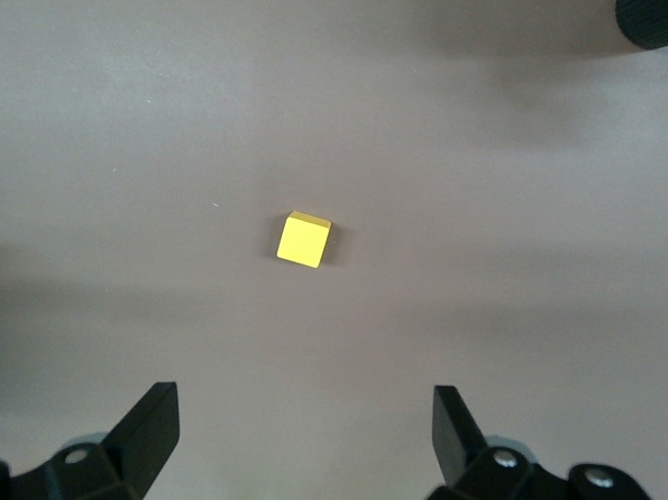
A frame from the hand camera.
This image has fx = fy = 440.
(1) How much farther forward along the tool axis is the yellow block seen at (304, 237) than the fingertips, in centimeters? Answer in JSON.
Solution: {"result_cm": 33.7}
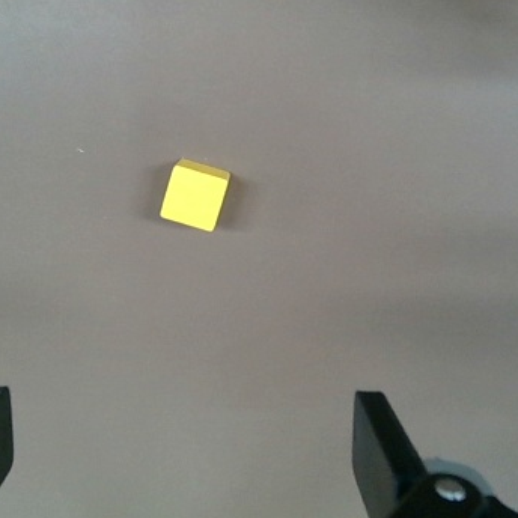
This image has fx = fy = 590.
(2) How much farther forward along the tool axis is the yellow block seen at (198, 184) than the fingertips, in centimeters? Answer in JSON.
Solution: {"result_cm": 35.4}
